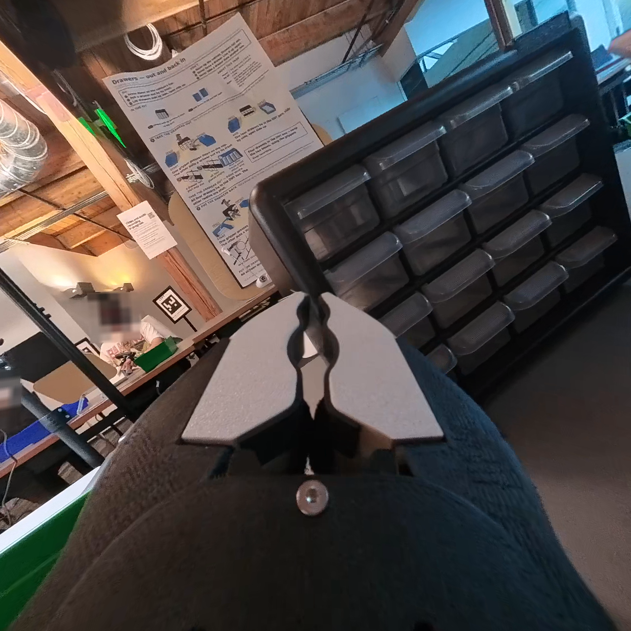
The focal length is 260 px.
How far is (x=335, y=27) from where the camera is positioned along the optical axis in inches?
153.68

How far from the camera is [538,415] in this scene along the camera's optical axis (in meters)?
0.178

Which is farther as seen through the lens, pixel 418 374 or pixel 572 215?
pixel 572 215

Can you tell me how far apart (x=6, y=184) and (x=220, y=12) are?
2854mm

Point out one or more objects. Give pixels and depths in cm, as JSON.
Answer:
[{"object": "instruction poster", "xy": [211, 136], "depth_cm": 49.1}, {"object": "black cabinet", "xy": [454, 218], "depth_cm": 18.9}, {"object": "black pole", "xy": [64, 344], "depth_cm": 118.6}]

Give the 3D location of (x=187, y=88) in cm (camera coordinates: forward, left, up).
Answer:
(49.5, 24.0, 42.3)

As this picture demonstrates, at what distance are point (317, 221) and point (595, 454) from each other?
202mm

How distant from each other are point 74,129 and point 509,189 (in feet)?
10.457

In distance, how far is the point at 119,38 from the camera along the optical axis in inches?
104.17

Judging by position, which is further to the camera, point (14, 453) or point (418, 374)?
point (14, 453)

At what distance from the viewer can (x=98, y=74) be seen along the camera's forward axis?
9.257ft

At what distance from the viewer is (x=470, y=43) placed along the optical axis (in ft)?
14.503

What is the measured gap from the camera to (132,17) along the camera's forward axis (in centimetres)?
222.1

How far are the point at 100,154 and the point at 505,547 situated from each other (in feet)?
10.429

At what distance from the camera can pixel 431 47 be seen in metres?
4.295

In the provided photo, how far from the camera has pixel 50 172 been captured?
3144mm

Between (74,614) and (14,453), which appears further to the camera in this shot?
(14,453)

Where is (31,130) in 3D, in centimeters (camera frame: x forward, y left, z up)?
(207.4, 222.9, 145.1)
